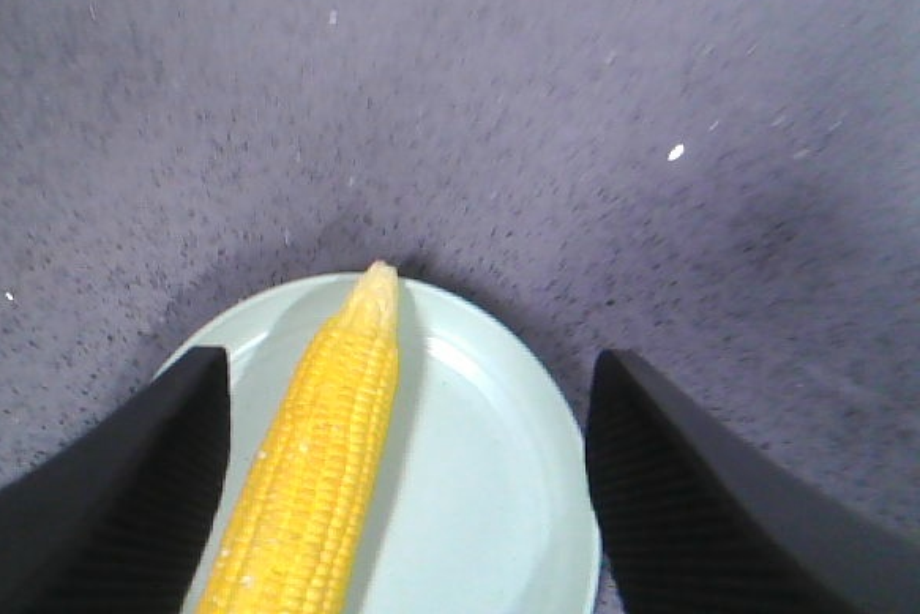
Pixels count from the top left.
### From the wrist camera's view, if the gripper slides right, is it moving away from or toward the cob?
away from

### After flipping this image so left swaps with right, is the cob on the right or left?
right

